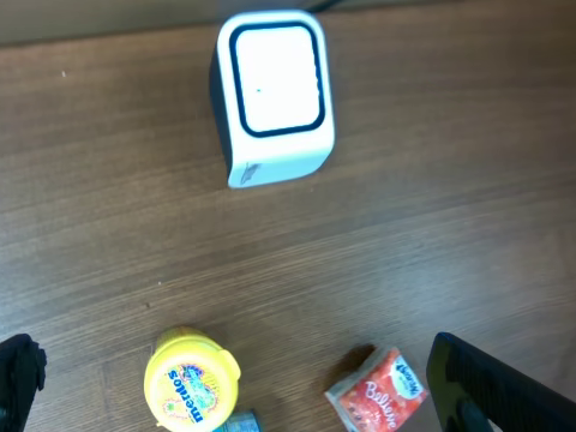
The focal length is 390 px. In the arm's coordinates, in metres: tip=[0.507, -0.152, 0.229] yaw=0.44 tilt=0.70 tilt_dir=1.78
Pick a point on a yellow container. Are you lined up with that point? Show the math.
Yellow container: pixel (192, 370)
Where the gripper would land if it went straight down: (179, 319)
Gap right in the image ~ 0.003 m
Gap up in the image ~ -0.025 m
Image right, in the arm's axes = (cos(yaw), sin(yaw)) = (cos(0.44), sin(0.44)) = (0.905, 0.426)
Image up, in the arm's axes = (-sin(yaw), cos(yaw)) = (-0.426, 0.905)
Move = gap right * image right + gap up * image up = 0.003 * (0.905, 0.426) + (-0.025) * (-0.426, 0.905) = (0.013, -0.021) m
New position = tip + move = (0.507, -0.152) + (0.013, -0.021) = (0.520, -0.173) m
Distance to move = sqrt(0.013**2 + (-0.021)**2) = 0.025 m
Lined up (within 0.02 m)? 0.025 >= 0.02, so no
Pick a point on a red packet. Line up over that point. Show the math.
Red packet: pixel (376, 397)
Where the gripper would land if it went straight down: (179, 319)
Gap right in the image ~ 0.158 m
Gap up in the image ~ -0.061 m
Image right, in the arm's axes = (cos(yaw), sin(yaw)) = (cos(0.44), sin(0.44)) = (0.905, 0.426)
Image up, in the arm's axes = (-sin(yaw), cos(yaw)) = (-0.426, 0.905)
Move = gap right * image right + gap up * image up = 0.158 * (0.905, 0.426) + (-0.061) * (-0.426, 0.905) = (0.169, 0.012) m
New position = tip + move = (0.507, -0.152) + (0.169, 0.012) = (0.676, -0.140) m
Distance to move = sqrt(0.169**2 + 0.012**2) = 0.169 m
Lined up already (within 0.02 m)? 0.169 >= 0.02, so no
